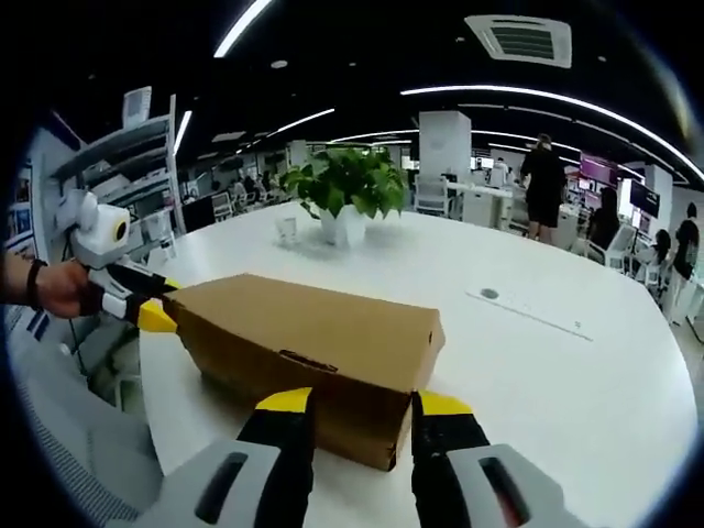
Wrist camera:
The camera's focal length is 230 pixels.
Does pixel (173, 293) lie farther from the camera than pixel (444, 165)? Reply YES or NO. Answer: NO
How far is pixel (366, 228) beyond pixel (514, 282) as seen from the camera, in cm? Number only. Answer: 41.3
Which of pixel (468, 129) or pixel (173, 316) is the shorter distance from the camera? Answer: pixel (173, 316)
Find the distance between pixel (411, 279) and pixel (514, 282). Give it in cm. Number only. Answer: 25.7
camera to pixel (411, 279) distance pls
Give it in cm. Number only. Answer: 50.0
